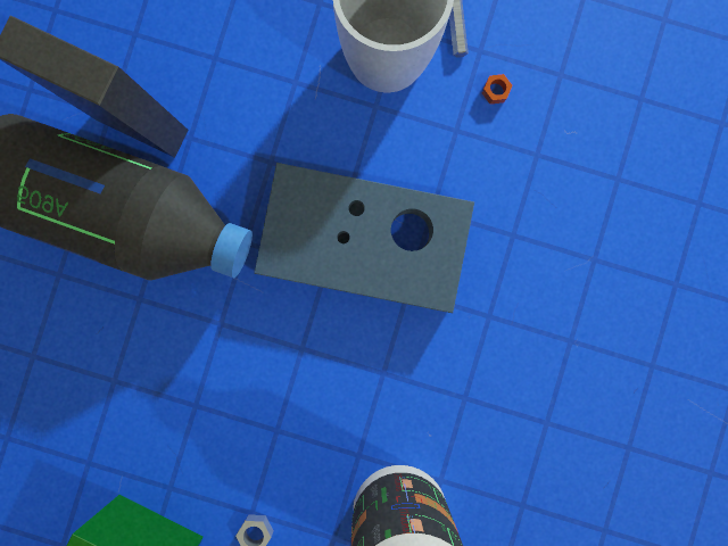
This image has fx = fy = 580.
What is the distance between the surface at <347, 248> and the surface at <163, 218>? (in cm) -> 11 cm.
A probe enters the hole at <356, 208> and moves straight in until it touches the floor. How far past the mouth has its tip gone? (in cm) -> 1 cm.
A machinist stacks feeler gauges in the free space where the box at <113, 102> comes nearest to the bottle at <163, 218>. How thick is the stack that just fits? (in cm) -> 1 cm.
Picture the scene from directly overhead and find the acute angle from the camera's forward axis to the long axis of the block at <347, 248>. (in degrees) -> 79 degrees.
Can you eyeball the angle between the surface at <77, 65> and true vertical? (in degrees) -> 90 degrees.
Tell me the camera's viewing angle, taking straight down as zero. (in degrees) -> 2 degrees.
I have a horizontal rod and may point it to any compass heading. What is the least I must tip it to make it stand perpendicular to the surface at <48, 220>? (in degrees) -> 57 degrees.
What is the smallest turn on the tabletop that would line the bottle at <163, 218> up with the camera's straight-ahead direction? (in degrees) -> 70 degrees.
